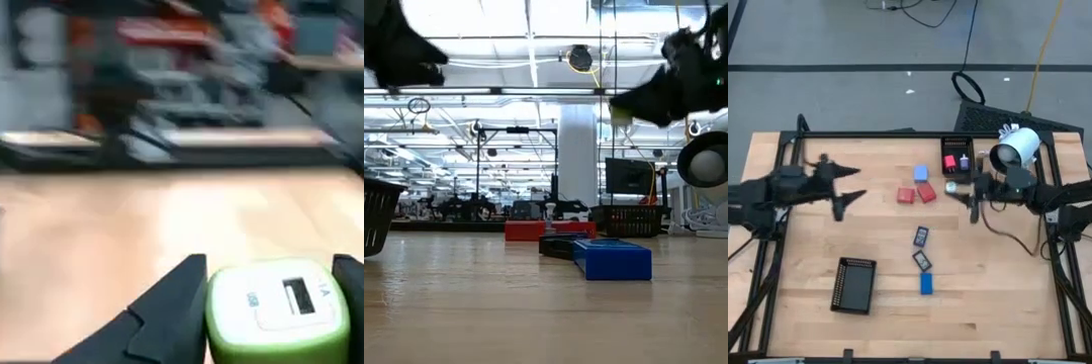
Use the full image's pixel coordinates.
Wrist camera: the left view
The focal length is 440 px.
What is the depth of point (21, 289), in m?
0.390
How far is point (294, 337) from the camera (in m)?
0.084
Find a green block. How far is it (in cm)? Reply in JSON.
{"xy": [280, 321], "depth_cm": 8.8}
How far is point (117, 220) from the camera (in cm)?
50.8
